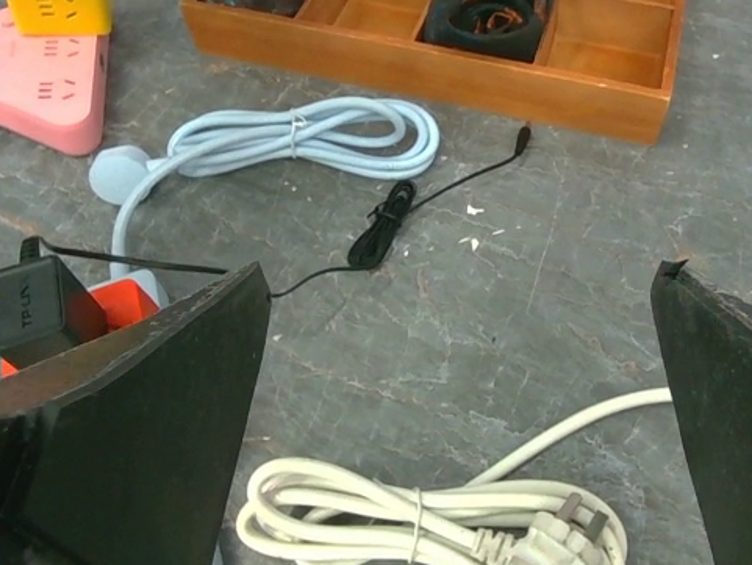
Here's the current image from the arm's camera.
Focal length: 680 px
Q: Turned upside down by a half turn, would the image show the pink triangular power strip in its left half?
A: No
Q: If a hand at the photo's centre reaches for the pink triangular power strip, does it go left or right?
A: Left
